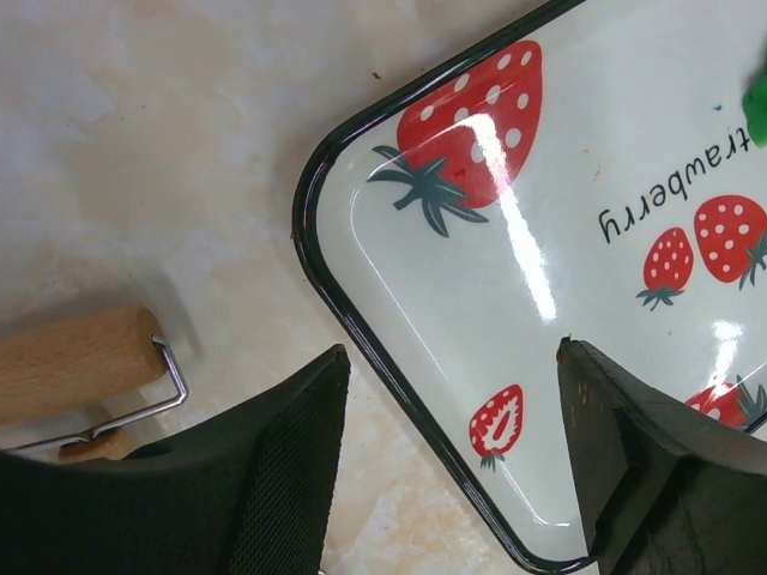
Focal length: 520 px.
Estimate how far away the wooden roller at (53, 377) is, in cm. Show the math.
Physical size ≈ 2.8 cm
Opposite edges: (39, 325), (63, 412)
Size in the image = √((63 - 39)² + (412 - 325)²) = 90 px
Distance from the camera = focal length × physical size / size in the image = 520 × 2.8 / 90 = 16.2 cm
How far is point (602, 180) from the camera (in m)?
0.236
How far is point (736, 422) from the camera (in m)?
0.302
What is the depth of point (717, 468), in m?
0.065
